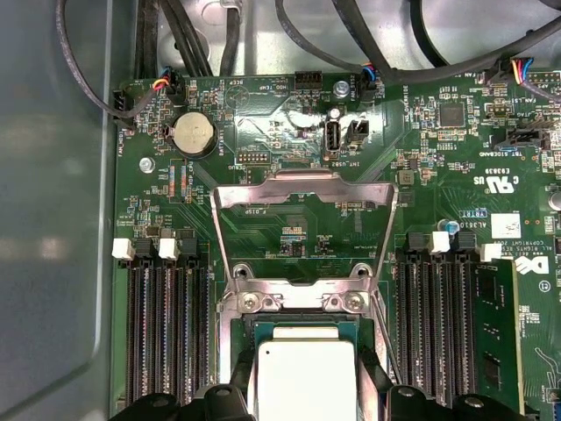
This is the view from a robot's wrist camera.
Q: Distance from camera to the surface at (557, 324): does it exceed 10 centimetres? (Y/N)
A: Y.
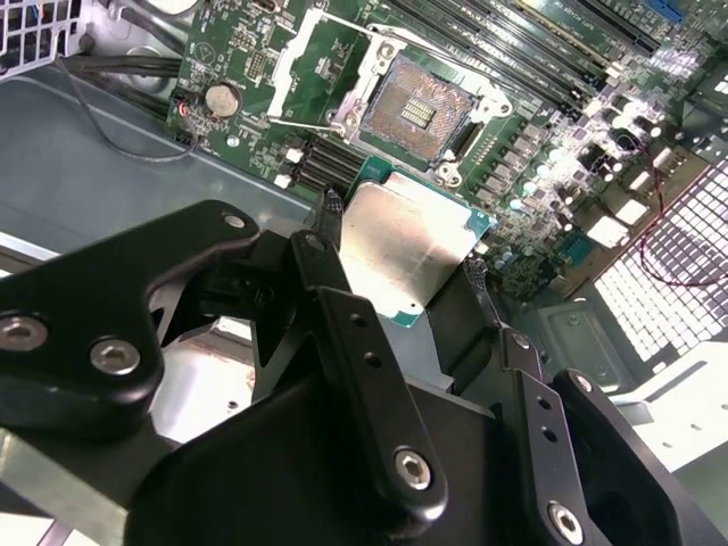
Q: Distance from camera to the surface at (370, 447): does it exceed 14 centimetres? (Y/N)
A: N.
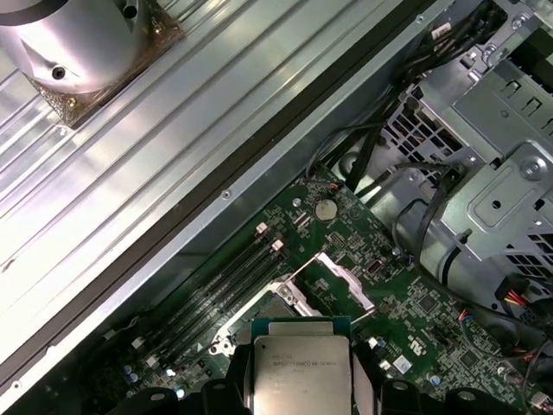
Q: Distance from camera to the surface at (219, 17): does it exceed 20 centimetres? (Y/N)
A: Y.
